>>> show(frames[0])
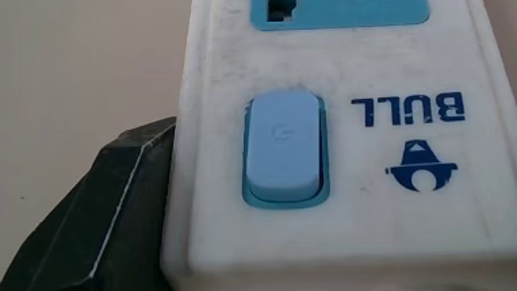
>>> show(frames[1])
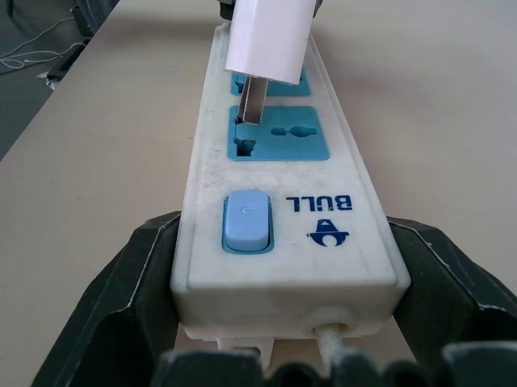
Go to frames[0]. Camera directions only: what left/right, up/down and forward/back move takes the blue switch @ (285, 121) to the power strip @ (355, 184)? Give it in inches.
right 0.4 in; down 0.4 in; back 0.1 in
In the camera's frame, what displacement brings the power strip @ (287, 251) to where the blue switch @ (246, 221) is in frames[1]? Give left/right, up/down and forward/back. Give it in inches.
left 0.4 in; up 0.3 in; forward 0.1 in
